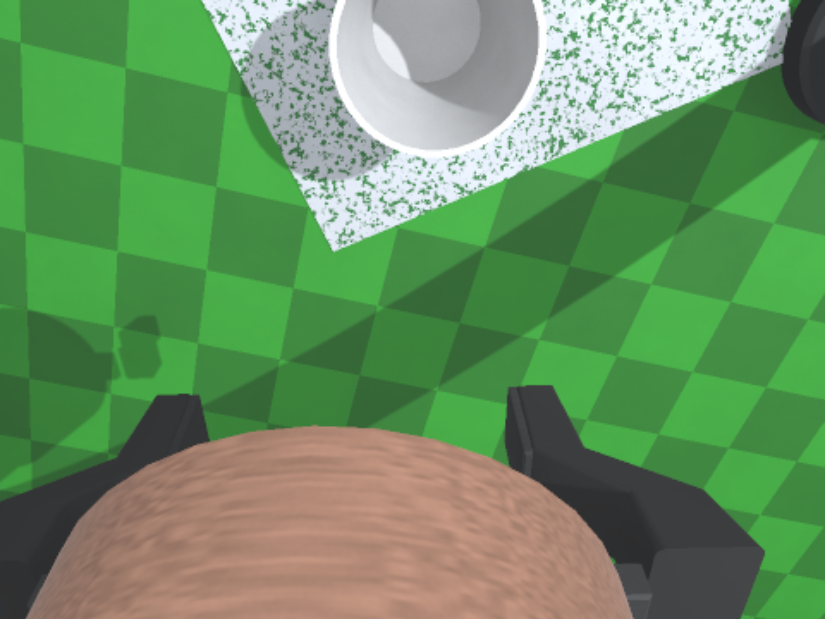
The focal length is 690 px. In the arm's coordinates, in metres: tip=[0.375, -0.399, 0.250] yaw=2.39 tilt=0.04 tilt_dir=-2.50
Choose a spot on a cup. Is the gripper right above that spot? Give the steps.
Cup: at (437, 69)
Where the gripper would land: (374, 115)
Gap right in the picture ≈ 0.034 m
Gap up in the picture ≈ 0.022 m
Picture right, in the arm's axes = (cos(yaw), sin(yaw)) = (cos(2.39), sin(2.39)) = (-0.731, 0.683)
Picture up, in the arm's axes = (-sin(yaw), cos(yaw)) = (-0.683, -0.731)
Move = gap right · picture right + gap up · picture up = 0.034 · (-0.731, 0.683) + 0.022 · (-0.683, -0.731) = (-0.040, 0.007) m
New position = tip + move = (0.375, -0.399) + (-0.040, 0.007) = (0.335, -0.392) m
Length of the move = √((-0.040)² + 0.007²) = 0.041 m
Lined up (within 0.02 m)? 0.041 ≥ 0.02, so no
